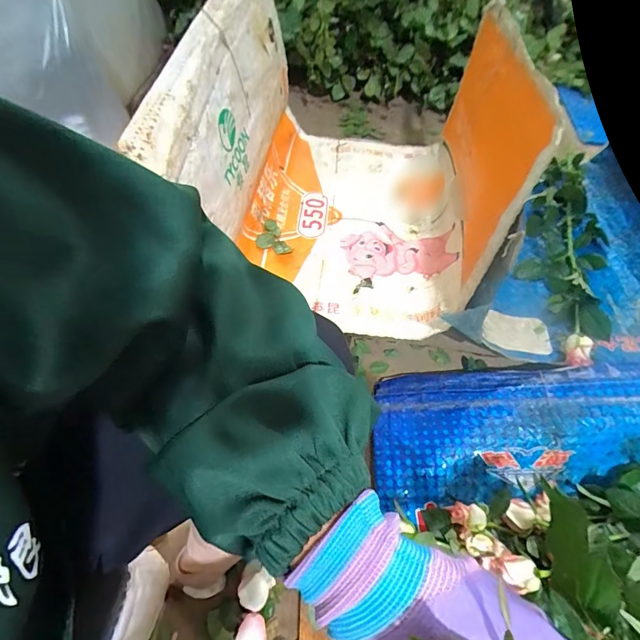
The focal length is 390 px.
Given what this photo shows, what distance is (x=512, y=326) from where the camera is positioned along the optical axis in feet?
2.307

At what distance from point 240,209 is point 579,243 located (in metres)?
0.699

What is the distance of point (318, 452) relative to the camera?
191mm

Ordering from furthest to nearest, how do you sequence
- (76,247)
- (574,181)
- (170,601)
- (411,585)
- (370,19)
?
1. (370,19)
2. (574,181)
3. (170,601)
4. (76,247)
5. (411,585)

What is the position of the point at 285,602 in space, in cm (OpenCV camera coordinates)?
(-4.6, 37.9, 52.7)

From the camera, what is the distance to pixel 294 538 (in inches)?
7.08

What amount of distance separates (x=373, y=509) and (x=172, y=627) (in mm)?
492

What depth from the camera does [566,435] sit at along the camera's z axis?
24.37 inches

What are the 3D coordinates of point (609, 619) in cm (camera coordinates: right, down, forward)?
(15.5, 16.0, 21.0)

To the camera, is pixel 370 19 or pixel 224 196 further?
pixel 370 19

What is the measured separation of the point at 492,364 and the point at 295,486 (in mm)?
701

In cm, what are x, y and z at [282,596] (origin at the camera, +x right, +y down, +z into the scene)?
(-5.1, 37.4, 53.2)

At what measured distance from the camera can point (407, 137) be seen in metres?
1.302

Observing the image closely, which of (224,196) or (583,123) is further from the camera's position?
(583,123)

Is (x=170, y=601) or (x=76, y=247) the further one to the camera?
(x=170, y=601)

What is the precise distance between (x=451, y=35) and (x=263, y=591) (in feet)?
4.896

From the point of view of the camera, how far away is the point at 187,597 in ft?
1.734

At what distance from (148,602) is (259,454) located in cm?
43.5

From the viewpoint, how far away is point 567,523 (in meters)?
0.227

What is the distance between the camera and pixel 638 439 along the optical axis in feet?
2.035

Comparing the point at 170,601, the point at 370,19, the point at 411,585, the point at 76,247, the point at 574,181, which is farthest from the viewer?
the point at 370,19

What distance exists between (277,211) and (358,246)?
18.8 cm

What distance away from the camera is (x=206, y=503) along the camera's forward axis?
182mm
